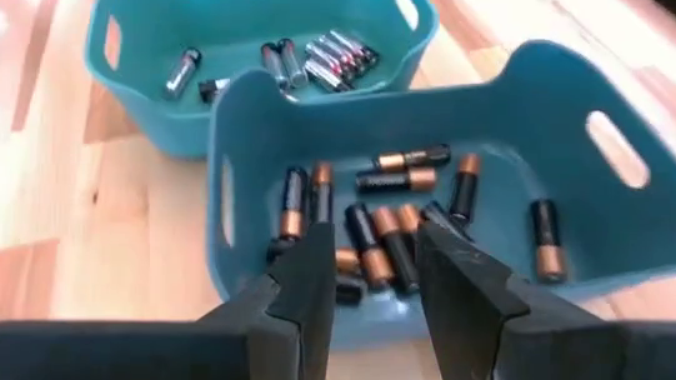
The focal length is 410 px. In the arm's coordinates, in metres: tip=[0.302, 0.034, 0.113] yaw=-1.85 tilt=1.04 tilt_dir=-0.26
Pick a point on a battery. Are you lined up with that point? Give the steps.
Battery: pixel (181, 75)
Where the gripper would land if lowered vertically: (357, 361)
Gap right in the image ≈ -0.130 m
Gap up in the image ≈ 0.201 m
Image right, in the arm's axes = (cos(yaw), sin(yaw)) = (cos(-1.85), sin(-1.85)) = (-0.276, -0.961)
Image up, in the arm's axes = (-sin(yaw), cos(yaw)) = (0.961, -0.276)
Move = gap right · image right + gap up · image up = -0.130 · (-0.276, -0.961) + 0.201 · (0.961, -0.276) = (0.229, 0.069) m
New position = tip + move = (0.302, 0.034) + (0.229, 0.069) = (0.531, 0.103) m
Distance to move = √(0.229² + 0.069²) = 0.239 m
Lined up (within 0.02 m)? 0.239 ≥ 0.02, so no
